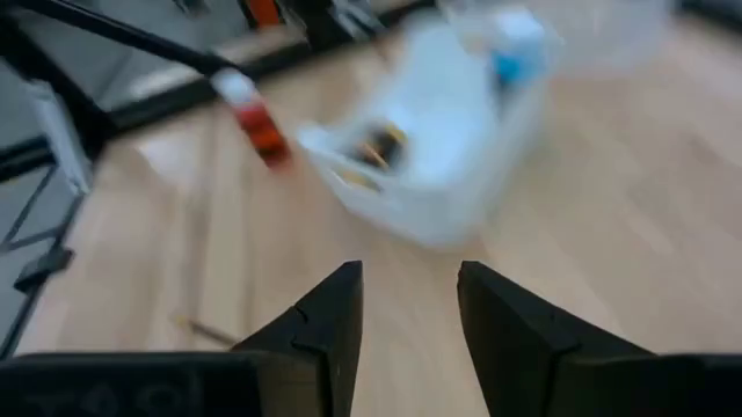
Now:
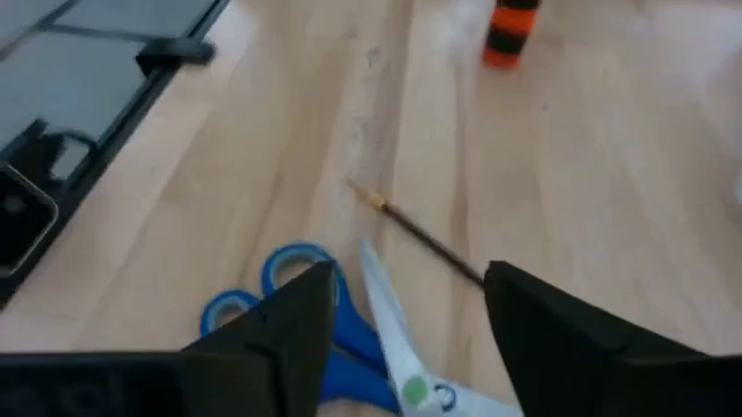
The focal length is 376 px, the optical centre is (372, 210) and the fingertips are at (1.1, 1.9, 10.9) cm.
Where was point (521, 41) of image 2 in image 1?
[280, 147]
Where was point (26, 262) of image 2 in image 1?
out of view
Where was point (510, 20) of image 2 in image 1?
[262, 138]
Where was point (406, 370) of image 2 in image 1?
out of view
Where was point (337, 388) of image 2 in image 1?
out of view
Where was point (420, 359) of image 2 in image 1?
out of view
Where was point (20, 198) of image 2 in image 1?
out of view
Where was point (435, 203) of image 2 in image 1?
[231, 300]
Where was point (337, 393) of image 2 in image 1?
out of view
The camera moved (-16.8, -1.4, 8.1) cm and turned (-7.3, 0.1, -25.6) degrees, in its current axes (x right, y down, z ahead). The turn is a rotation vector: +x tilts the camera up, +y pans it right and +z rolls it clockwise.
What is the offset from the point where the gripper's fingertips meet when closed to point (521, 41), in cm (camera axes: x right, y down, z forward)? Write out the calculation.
In image 1: (280, 147)
Lens distortion: small
Without the rotation = (280, 147) rotated by (7.3, -0.1, 25.6) degrees = (324, 62)
Disparity in x = 324 - 521 = -197 px
Pixels from centre = 324 - 372 = -48 px
Depth = (focal length * move right - pixels from centre * move ahead) / disparity = (376 * (-16.8) - (-48) * 8.1) / (-197) = (-6316.8 - (-388.8)) / (-197) = -5928 / (-197) = 30.1 cm
Right of the camera: about 12.0 cm
Down from the camera: about -13.7 cm
From the fingertips = (right, down, depth) - fingertips = (12.0, -13.7, 30.1) - (1.1, 1.9, 10.9) = (10.9, -15.6, 19.2) cm
Between the fingers? no
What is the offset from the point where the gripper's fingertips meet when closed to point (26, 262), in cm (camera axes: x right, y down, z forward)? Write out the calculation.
In image 1: out of view, so can't triangulate
Depth by eye: about 19.1 cm
Right of the camera: about -17.8 cm
Down from the camera: about 2.7 cm
From the fingertips = (right, down, depth) - fingertips = (-17.8, 2.7, 19.1) - (1.1, 1.9, 10.9) = (-18.9, 0.8, 8.2) cm
Between the fingers? no
